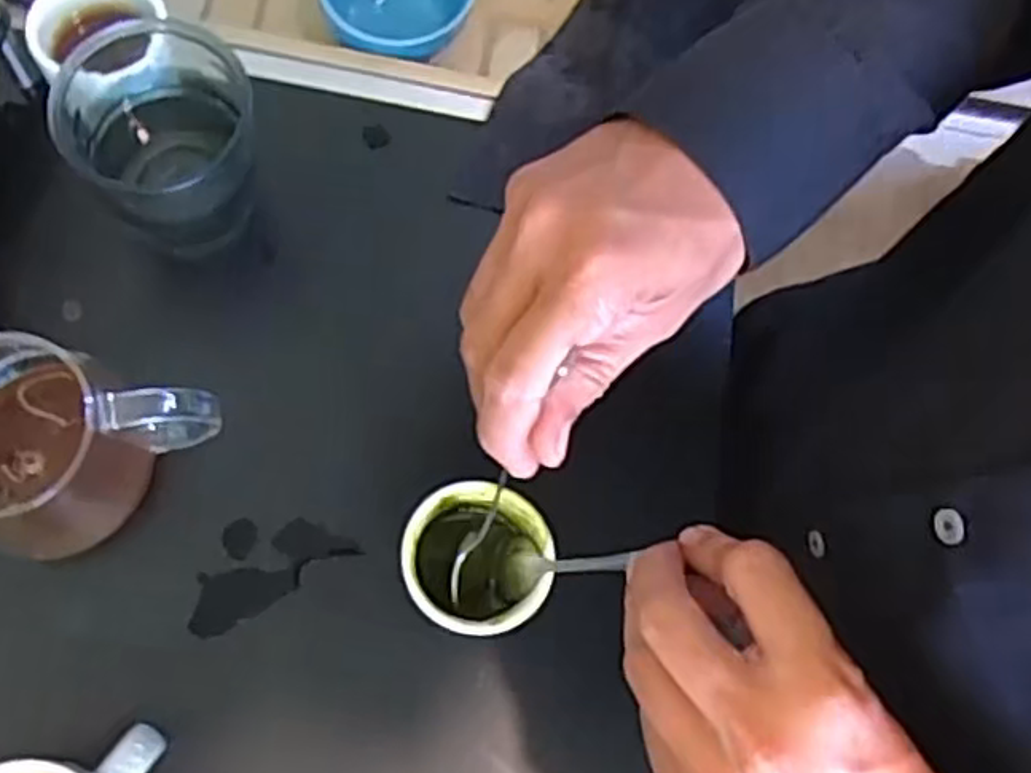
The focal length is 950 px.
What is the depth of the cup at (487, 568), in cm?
44.0
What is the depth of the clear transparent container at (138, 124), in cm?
47.7
